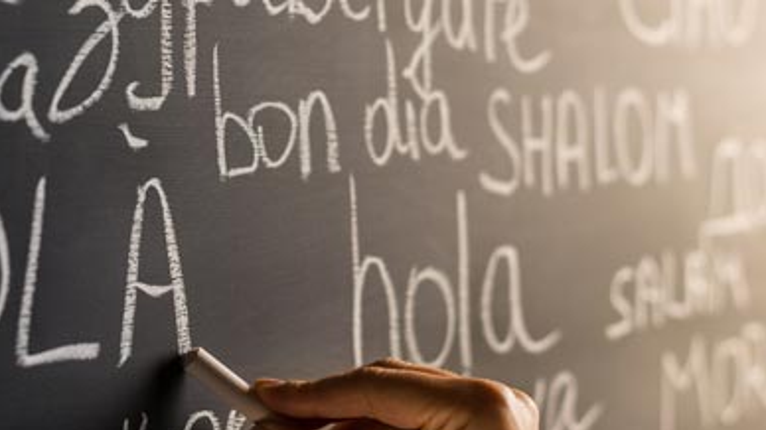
From this photo, how wide is the white chalk stick located at 224,383? Reply in plain English.
Answer:
The white chalk stick located at 224,383 measures 0.9 centimeters across.
Depth estimate for the white chalk stick located at 224,383, please. Reply in plain English.
Answer:
Measured from the camera, the white chalk stick located at 224,383 is 73.3 centimeters away.
